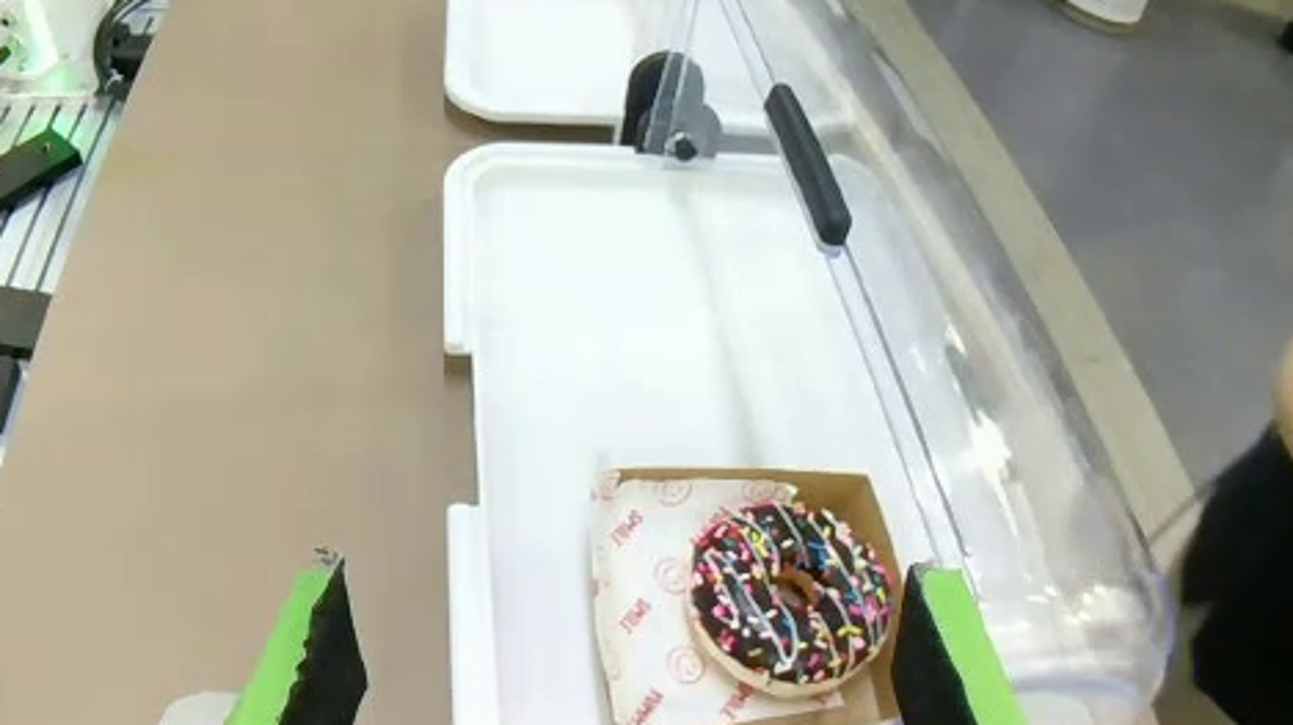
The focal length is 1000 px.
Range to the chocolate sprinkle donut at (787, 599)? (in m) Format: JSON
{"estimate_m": 0.416}
